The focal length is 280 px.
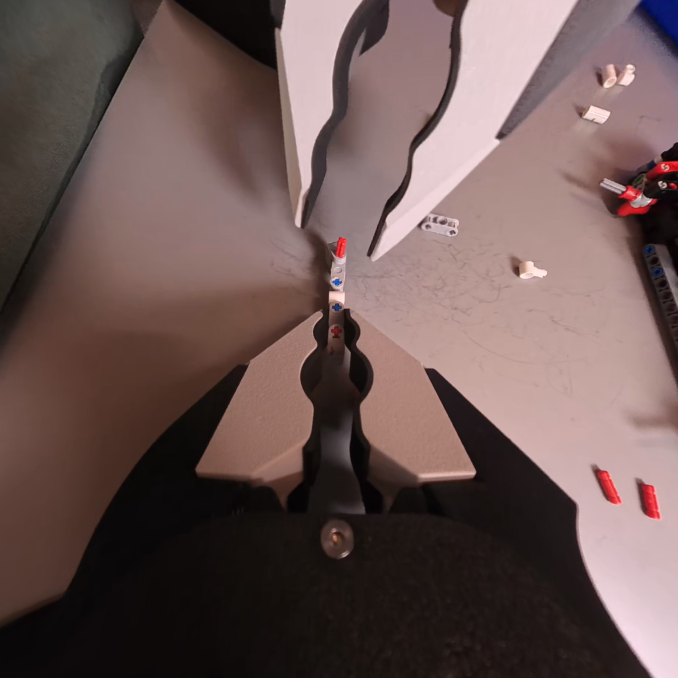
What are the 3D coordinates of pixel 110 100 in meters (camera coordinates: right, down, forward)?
(-0.154, -0.161, 0.191)

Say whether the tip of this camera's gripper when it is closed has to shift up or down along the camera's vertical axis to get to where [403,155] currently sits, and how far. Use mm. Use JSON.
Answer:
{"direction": "up", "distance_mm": 114}

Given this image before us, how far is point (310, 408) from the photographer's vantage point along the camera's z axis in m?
0.080

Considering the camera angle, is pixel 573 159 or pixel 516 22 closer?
pixel 516 22

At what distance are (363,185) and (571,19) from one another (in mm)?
127

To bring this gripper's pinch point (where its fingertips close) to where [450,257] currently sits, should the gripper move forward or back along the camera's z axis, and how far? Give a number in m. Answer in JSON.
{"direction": "forward", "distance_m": 0.027}

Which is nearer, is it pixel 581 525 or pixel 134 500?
pixel 134 500

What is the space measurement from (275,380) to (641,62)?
419 mm

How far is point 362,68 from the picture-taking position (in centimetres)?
22.0

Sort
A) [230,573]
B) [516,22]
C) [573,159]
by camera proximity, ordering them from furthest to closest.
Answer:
1. [573,159]
2. [516,22]
3. [230,573]

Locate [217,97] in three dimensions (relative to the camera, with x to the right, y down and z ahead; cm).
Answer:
(-8.5, -16.9, 19.9)

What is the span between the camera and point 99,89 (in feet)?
0.568

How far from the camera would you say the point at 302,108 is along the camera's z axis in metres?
0.097

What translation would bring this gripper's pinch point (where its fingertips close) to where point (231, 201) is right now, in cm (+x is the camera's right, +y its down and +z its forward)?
(-6.7, -7.1, 2.4)

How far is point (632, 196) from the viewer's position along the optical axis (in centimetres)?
18.4

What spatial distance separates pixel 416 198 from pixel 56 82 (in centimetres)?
19.8

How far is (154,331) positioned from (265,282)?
0.209 feet

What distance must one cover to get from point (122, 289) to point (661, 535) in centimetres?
30.9

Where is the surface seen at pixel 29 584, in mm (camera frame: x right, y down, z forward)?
(-127, 101, 117)

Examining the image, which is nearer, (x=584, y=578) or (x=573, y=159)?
(x=584, y=578)

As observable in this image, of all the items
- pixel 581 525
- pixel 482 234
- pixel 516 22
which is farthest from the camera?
pixel 482 234

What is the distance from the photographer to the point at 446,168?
0.324 feet

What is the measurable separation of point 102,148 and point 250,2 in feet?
0.479

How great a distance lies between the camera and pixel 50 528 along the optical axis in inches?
4.85

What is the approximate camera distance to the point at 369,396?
84mm

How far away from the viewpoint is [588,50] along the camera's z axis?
7.4 cm

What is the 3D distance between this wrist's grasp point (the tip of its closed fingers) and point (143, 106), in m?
0.197
